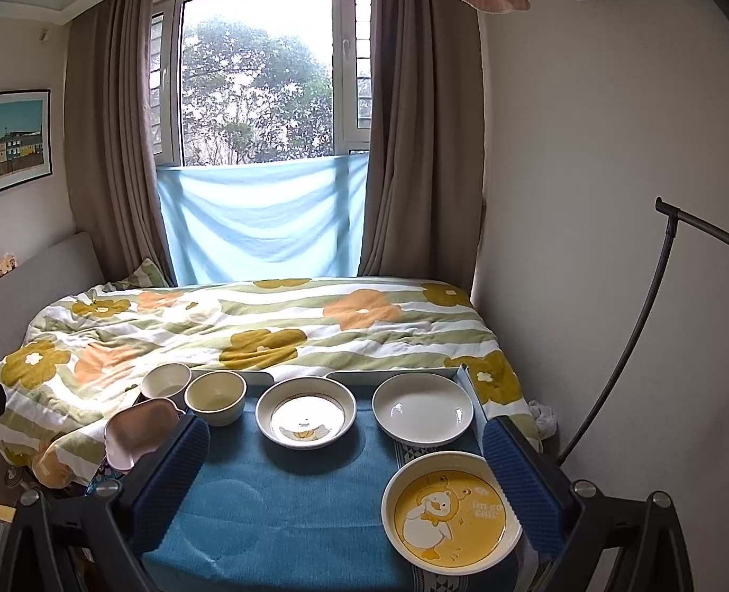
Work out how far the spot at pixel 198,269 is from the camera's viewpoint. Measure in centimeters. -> approximately 158.2 cm
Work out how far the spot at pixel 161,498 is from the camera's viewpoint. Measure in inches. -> approximately 2.5 in
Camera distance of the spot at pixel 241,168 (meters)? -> approximately 1.482 m
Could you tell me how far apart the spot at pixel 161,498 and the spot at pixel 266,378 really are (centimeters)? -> approximately 53.1 cm
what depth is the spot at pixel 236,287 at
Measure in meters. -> approximately 1.327 m
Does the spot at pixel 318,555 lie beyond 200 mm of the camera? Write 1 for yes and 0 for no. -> 1
